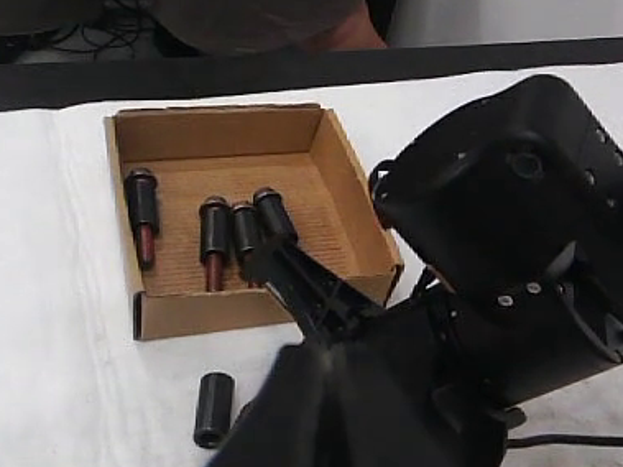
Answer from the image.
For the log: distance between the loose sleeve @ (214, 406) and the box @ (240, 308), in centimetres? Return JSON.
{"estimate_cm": 6.0}
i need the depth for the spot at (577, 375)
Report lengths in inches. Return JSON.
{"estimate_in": 12.3}
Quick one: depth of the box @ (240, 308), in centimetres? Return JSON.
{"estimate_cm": 44.7}
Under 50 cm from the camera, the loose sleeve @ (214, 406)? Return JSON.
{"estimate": true}
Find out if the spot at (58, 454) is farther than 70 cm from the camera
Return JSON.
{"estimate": false}
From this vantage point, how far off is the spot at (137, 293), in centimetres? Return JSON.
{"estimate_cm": 41.8}
